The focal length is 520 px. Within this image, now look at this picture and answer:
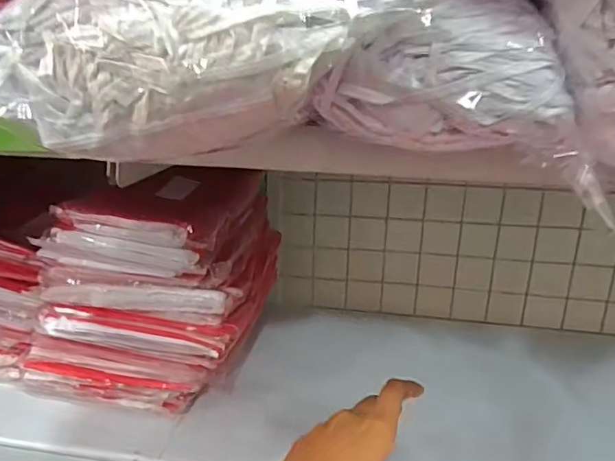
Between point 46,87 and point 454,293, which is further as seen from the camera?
point 454,293

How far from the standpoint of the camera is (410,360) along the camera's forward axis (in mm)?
615

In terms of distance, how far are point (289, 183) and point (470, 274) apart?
0.28m

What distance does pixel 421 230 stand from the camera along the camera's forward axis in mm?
728

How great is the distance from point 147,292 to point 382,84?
1.076ft

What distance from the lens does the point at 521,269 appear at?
0.72m

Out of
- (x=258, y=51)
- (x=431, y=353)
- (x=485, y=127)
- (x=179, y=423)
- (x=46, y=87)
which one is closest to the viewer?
(x=258, y=51)

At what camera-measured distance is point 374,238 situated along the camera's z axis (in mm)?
741

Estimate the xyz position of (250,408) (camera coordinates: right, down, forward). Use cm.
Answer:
(-6.0, 18.7, 54.0)

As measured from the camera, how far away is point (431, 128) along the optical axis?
0.813 ft

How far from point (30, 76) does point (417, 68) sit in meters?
0.17

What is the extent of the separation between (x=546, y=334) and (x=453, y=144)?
553mm

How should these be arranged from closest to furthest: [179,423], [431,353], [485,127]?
1. [485,127]
2. [179,423]
3. [431,353]

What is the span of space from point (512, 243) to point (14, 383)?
2.069 ft

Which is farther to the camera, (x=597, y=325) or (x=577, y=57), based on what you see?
(x=597, y=325)

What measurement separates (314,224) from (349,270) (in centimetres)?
8.5

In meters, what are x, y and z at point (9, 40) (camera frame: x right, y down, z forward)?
(-0.126, -0.081, 0.214)

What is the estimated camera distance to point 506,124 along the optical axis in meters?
0.24

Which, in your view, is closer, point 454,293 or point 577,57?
point 577,57

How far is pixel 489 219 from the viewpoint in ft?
2.33

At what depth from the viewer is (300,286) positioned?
0.79 m

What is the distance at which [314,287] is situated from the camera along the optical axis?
78.3 centimetres

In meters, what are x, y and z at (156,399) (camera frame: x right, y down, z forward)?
(-0.144, 0.162, 0.489)
